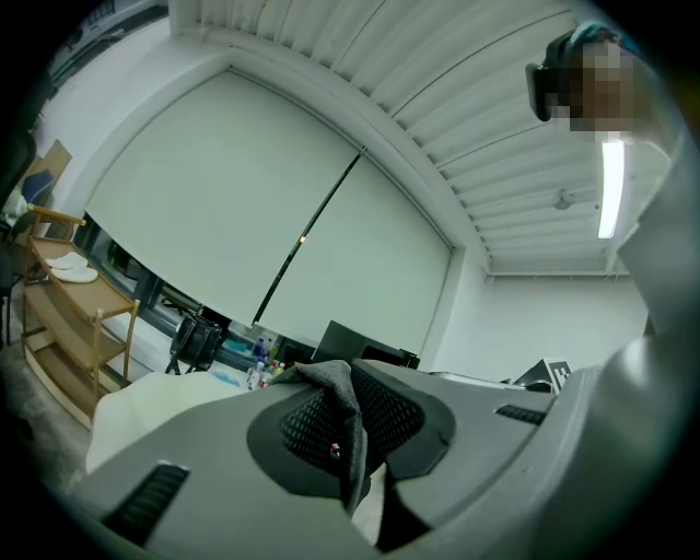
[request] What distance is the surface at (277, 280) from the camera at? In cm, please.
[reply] About 104.9 centimetres
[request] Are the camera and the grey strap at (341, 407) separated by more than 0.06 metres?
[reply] Yep
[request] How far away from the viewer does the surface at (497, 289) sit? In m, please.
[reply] About 2.259 metres
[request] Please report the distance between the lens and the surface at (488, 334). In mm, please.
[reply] About 2086 millimetres
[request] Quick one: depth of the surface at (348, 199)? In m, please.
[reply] About 1.301 metres
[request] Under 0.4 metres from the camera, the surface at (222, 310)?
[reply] Nope
